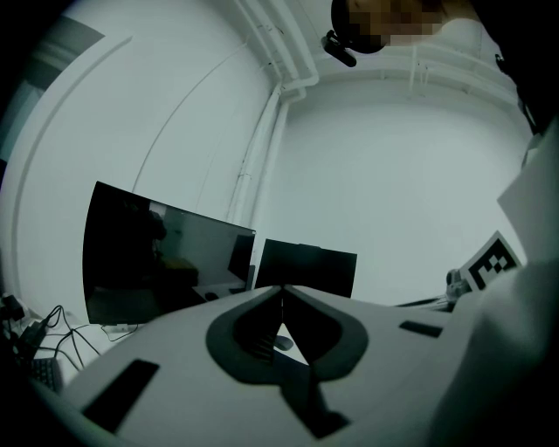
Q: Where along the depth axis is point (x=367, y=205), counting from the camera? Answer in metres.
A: It's 0.889 metres away.
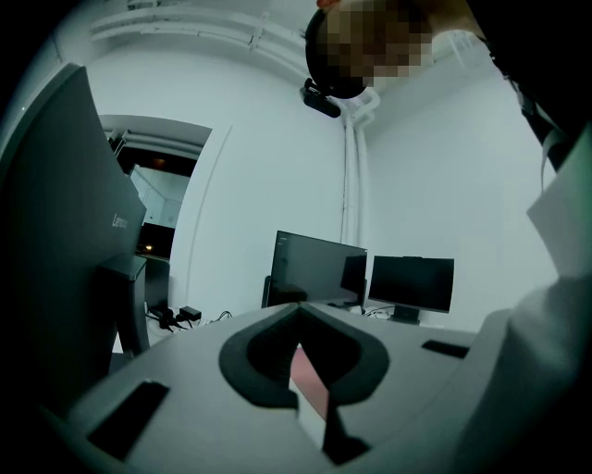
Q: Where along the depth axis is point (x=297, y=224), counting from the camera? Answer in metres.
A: It's 0.890 metres away.
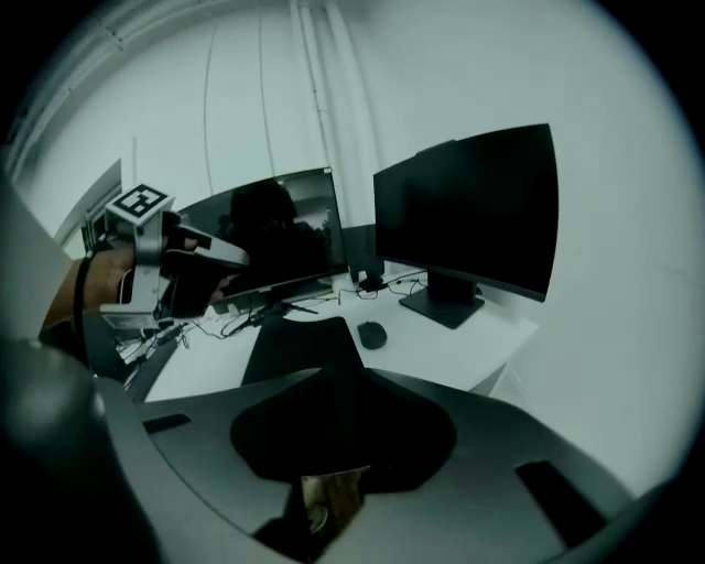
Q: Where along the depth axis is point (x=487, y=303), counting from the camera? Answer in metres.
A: It's 0.420 metres away.
